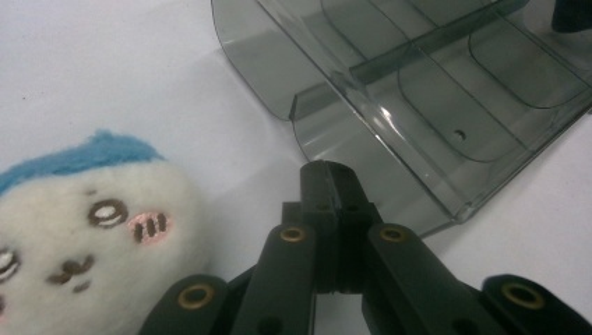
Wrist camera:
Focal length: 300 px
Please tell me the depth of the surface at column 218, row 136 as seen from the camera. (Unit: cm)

12cm

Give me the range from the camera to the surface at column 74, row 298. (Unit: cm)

6cm

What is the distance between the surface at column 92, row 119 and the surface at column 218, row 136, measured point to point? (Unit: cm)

5cm

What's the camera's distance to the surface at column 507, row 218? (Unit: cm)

12cm

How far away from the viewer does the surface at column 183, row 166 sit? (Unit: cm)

11cm

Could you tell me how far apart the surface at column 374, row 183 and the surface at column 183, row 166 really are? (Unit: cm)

7cm

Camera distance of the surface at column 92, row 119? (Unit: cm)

12cm

